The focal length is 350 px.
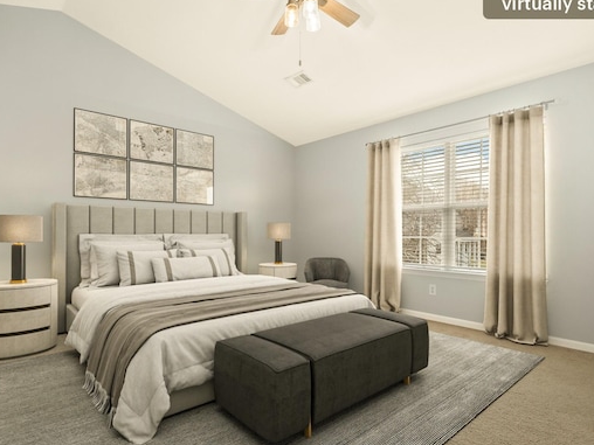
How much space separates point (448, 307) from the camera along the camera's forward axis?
406cm

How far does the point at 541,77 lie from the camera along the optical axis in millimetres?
3473

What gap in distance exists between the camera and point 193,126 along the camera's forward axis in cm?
459

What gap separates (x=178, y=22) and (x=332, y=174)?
278 cm

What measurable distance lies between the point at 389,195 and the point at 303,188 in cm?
163

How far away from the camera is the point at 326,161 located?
17.6ft

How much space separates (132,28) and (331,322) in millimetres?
3637

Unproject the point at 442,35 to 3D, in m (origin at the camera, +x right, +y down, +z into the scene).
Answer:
(1.26, -1.62, 3.12)

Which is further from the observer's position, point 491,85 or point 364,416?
point 491,85

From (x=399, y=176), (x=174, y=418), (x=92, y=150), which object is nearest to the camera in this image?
(x=174, y=418)

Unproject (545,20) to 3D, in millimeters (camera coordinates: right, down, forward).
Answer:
(1927, -1568, 2818)

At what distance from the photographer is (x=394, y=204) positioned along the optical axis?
4.45 metres

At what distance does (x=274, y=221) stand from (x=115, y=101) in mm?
2706

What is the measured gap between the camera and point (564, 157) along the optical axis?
10.9 ft

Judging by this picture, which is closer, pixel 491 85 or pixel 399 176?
pixel 491 85

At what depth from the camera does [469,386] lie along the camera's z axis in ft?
7.82

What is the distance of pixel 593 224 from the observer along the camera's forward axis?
314cm

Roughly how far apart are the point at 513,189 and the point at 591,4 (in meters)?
1.54

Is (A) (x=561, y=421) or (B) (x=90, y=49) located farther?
(B) (x=90, y=49)

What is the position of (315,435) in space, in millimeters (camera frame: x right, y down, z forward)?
(91, 1098, 1762)

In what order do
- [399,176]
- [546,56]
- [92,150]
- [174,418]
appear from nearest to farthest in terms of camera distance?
[174,418] < [546,56] < [92,150] < [399,176]

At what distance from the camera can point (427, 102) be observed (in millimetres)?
4142

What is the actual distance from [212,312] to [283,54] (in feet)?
9.30
